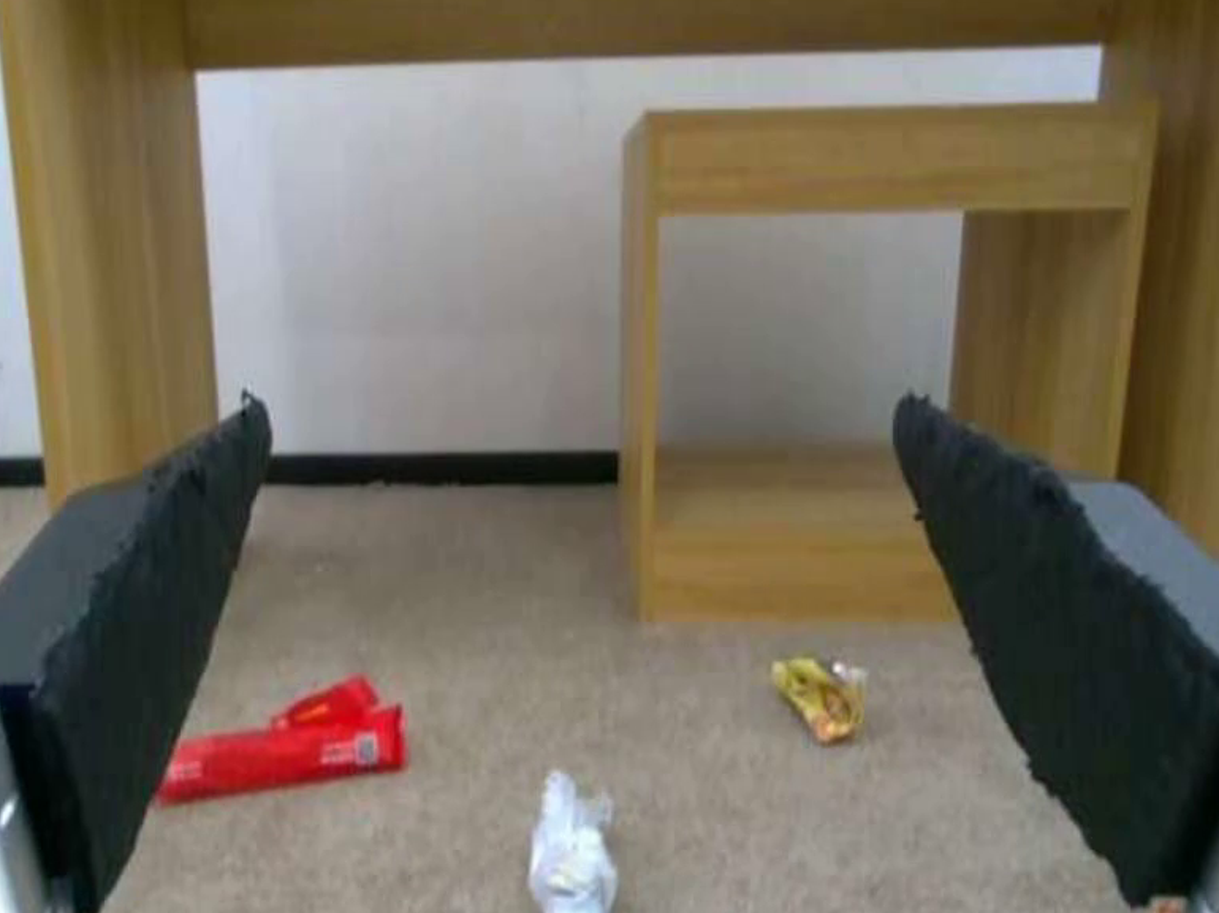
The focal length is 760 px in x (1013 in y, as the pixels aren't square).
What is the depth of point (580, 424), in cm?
143.5
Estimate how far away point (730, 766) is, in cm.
72.3
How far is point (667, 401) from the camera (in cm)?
142.9
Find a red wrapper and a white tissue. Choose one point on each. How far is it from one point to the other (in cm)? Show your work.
Red wrapper: pixel (285, 747), depth ≈ 70.2 cm
White tissue: pixel (570, 858), depth ≈ 56.4 cm
Difference across the image ≈ 25.6 cm
Depth difference = 70.2 − 56.4 = 13.8 cm
Straight-line distance = √(difference across the image² + depth difference²) = √(25.6² + 13.8²) = 29.1 cm
